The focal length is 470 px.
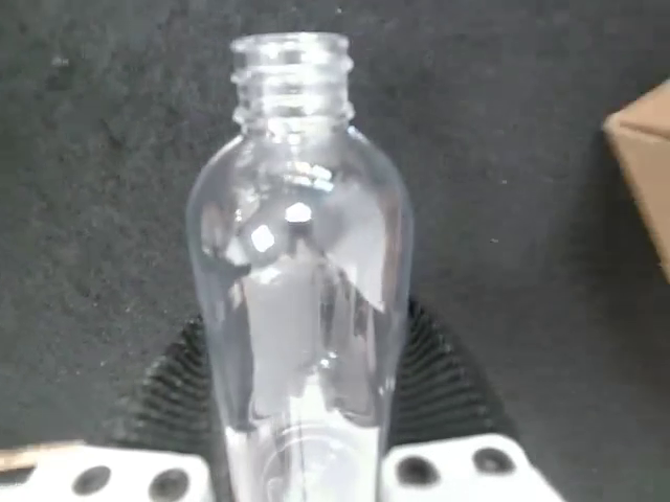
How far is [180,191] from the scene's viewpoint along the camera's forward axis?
13.7 centimetres

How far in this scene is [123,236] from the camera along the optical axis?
0.14 metres

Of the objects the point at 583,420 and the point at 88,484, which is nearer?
the point at 88,484

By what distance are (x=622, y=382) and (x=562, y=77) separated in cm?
10.9

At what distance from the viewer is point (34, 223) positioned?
14.1cm

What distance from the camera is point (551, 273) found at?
15.0 cm

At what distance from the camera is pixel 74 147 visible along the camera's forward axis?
0.13 m

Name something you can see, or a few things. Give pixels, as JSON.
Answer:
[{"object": "box", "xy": [645, 158]}]

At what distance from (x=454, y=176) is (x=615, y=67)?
0.05 meters

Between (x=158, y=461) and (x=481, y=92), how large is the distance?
113mm

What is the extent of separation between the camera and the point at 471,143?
13.2cm

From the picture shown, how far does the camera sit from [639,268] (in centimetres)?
14.8

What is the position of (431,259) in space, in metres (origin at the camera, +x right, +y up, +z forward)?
(0.032, -0.004, 0.146)

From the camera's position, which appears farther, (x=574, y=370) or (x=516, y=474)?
(x=574, y=370)

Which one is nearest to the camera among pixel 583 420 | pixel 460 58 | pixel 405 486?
pixel 405 486

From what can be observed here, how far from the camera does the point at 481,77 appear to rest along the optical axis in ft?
0.41

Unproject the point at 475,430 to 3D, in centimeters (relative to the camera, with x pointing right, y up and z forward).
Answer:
(2.6, -3.3, 8.6)

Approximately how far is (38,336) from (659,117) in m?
0.19
